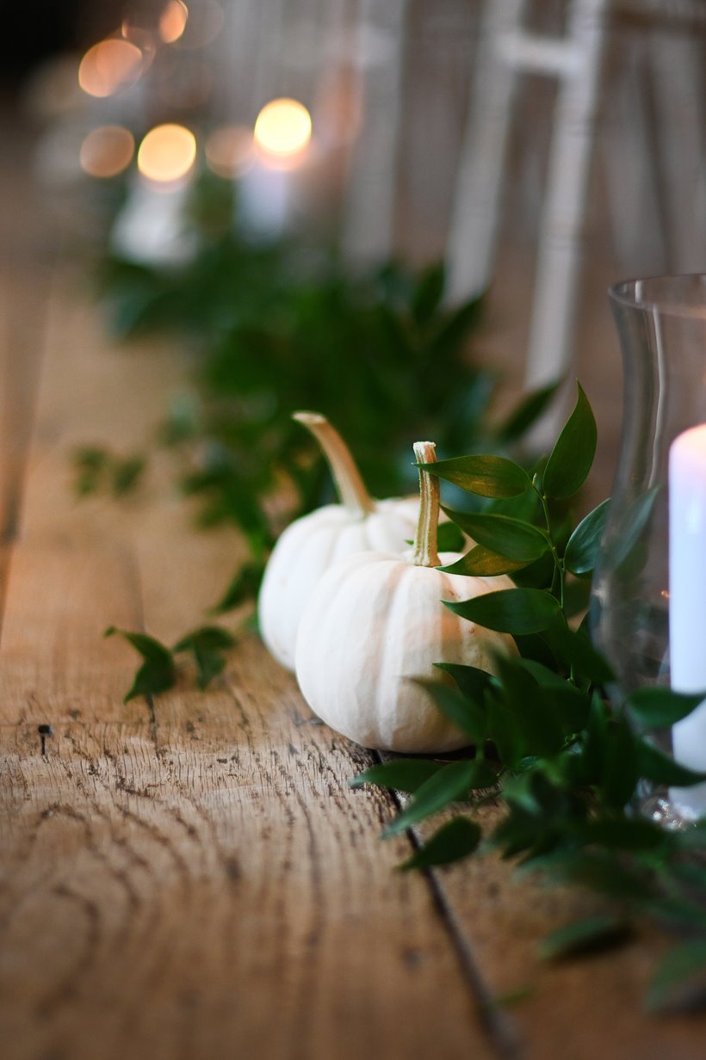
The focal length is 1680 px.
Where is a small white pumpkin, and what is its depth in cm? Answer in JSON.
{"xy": [393, 639], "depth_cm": 55.0}
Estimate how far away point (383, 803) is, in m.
0.545
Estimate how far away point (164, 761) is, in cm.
57.0
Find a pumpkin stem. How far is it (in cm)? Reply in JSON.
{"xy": [426, 510], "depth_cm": 56.1}
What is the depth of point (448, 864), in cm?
50.6
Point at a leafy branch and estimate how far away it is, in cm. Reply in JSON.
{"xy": [166, 662], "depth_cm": 63.9}
